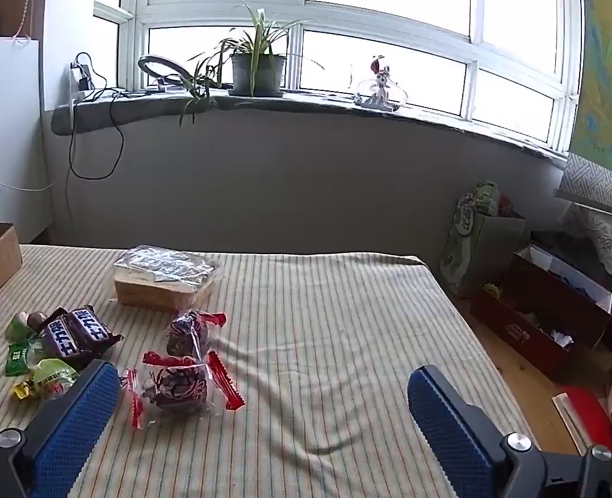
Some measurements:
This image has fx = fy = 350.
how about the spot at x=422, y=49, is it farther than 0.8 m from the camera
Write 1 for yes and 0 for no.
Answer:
1
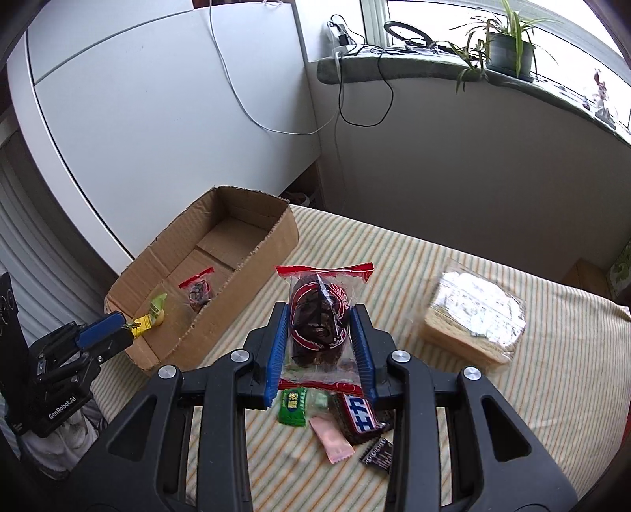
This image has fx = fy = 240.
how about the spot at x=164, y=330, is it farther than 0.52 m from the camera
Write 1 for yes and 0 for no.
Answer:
0
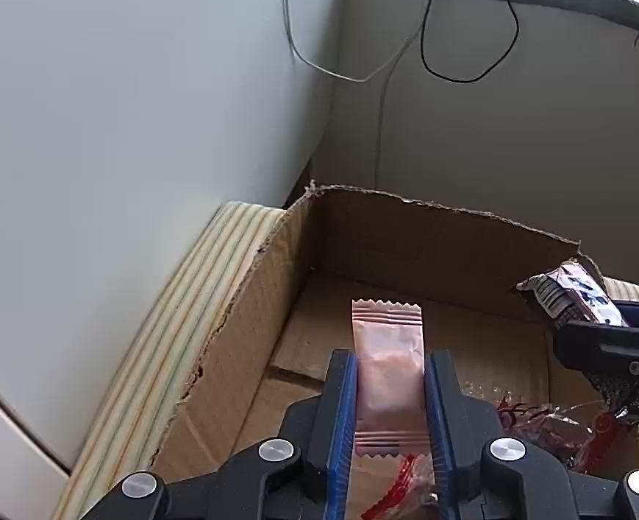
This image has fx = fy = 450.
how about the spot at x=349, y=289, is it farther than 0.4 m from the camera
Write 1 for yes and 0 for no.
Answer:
0
